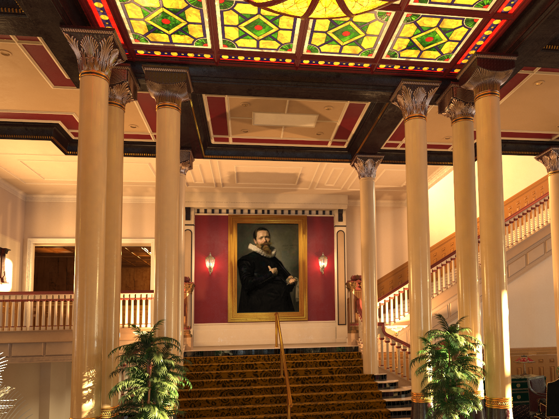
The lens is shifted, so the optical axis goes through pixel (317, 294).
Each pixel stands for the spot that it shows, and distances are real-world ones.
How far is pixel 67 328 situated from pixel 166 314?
17.7ft

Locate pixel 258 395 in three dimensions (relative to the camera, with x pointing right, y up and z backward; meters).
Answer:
(-1.17, -2.08, -9.74)

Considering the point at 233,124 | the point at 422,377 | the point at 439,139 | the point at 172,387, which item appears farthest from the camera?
the point at 439,139

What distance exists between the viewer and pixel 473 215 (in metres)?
7.72

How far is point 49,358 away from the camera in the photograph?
428 inches

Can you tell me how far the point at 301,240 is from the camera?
15472 millimetres

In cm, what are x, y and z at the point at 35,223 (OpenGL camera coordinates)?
(-869, 216, -1462)

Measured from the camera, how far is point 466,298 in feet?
25.0

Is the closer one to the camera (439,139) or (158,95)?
(158,95)

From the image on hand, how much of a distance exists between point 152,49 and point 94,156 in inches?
81.8

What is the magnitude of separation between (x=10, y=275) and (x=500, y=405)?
44.7 ft

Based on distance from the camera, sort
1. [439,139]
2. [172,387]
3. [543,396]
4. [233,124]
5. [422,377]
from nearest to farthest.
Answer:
1. [172,387]
2. [422,377]
3. [543,396]
4. [233,124]
5. [439,139]

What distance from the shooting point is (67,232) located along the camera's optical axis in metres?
14.7

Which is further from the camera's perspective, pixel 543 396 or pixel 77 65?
pixel 543 396

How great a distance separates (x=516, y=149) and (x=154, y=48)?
812cm

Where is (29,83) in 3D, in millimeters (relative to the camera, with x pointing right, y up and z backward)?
(-4889, 3546, -7999)

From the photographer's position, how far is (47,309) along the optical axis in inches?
653

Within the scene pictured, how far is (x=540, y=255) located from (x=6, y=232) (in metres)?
14.9

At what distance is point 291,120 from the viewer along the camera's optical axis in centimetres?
965

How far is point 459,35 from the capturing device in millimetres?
6926

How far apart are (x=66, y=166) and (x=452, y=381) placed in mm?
11037

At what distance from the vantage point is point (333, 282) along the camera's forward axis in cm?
1557

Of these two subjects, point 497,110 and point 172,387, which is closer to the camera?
point 172,387
